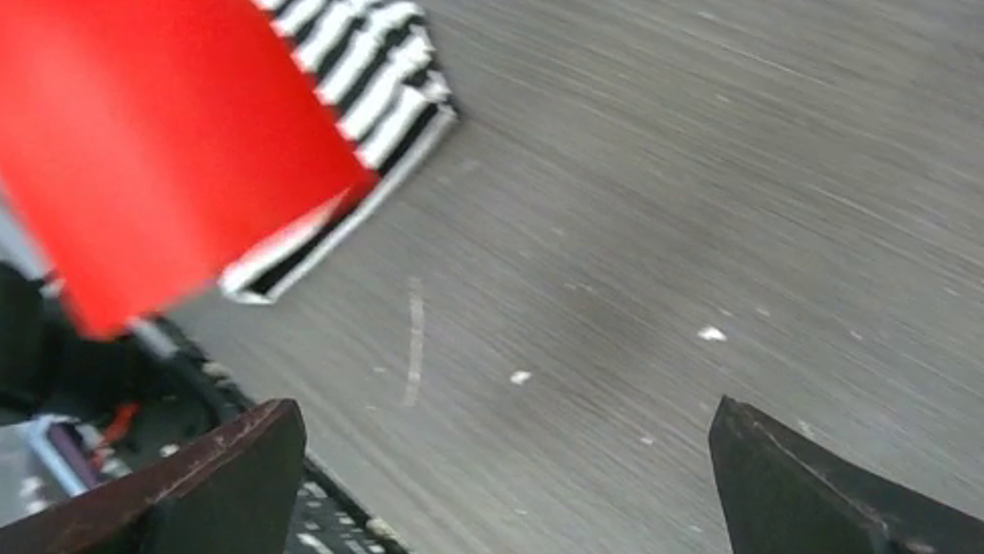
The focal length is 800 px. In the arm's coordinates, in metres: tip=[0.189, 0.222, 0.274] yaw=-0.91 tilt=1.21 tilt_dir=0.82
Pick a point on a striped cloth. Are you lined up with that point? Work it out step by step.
Striped cloth: at (368, 53)
Spot straight below the gripper: (728, 507)
Error right in the image ≈ -0.205 m
Error up in the image ≈ 0.299 m
Image right, in the arm's axes = (cos(yaw), sin(yaw)) = (cos(-0.91), sin(-0.91)) = (0.614, -0.790)
Image up, in the arm's axes = (-sin(yaw), cos(yaw)) = (0.790, 0.614)
Move = error right · image right + error up · image up = -0.205 · (0.614, -0.790) + 0.299 · (0.790, 0.614) = (0.110, 0.346) m
New position = tip + move = (0.189, 0.222) + (0.110, 0.346) = (0.299, 0.568) m
Distance to move = √(0.110² + 0.346²) = 0.363 m
Lined up (within 0.02 m)? 0.363 ≥ 0.02, so no
